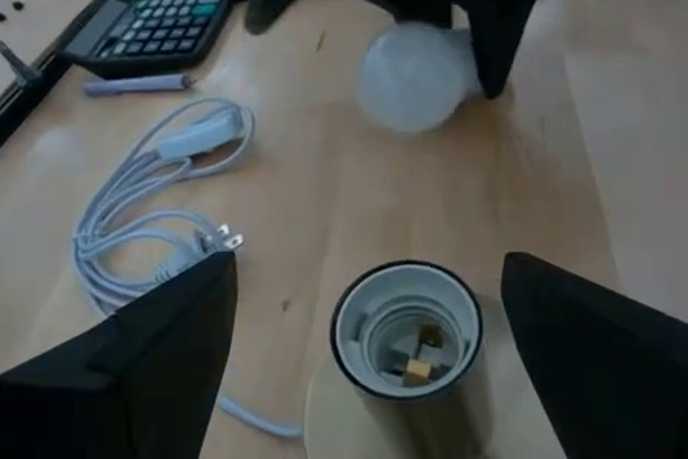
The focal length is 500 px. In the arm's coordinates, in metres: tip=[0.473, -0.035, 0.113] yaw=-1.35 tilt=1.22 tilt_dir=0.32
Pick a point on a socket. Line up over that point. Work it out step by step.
Socket: pixel (407, 332)
Where the gripper would land: (389, 337)
Gap right in the picture ~ 0.004 m
Gap up in the picture ~ 0.002 m
Picture right, in the arm's axes = (cos(yaw), sin(yaw)) = (cos(-1.35), sin(-1.35)) = (0.219, -0.976)
Picture up, in the arm's axes = (-sin(yaw), cos(yaw)) = (0.976, 0.219)
Move = gap right * picture right + gap up * picture up = 0.004 * (0.219, -0.976) + 0.002 * (0.976, 0.219) = (0.003, -0.003) m
New position = tip + move = (0.473, -0.035) + (0.003, -0.003) = (0.476, -0.038) m
Length of the move = sqrt(0.003**2 + (-0.003)**2) = 0.004 m
Lined up already (within 0.02 m)? 0.004 < 0.02, so yes
